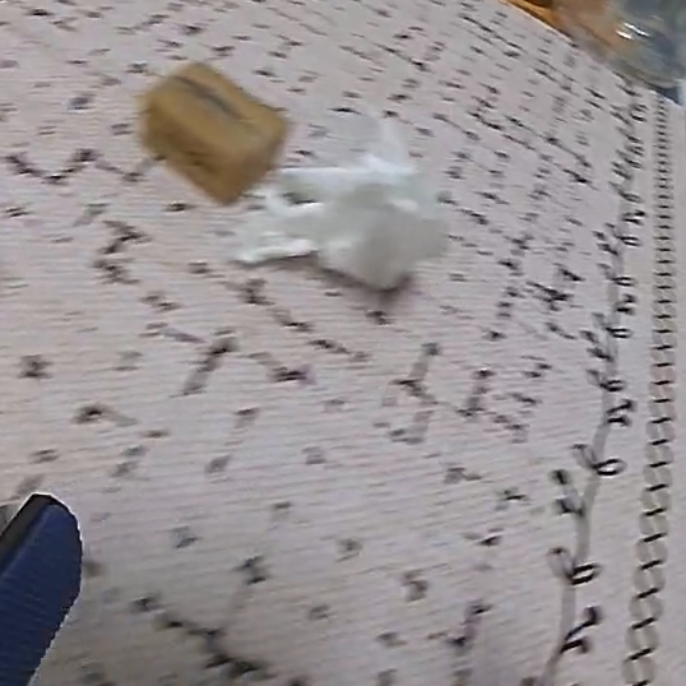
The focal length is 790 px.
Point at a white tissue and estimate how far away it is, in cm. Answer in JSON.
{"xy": [370, 221], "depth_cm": 24.5}
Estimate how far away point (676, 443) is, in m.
0.289
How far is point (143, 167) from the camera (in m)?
0.273
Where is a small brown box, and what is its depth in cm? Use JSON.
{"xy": [199, 123], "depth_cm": 26.3}
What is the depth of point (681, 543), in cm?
25.2
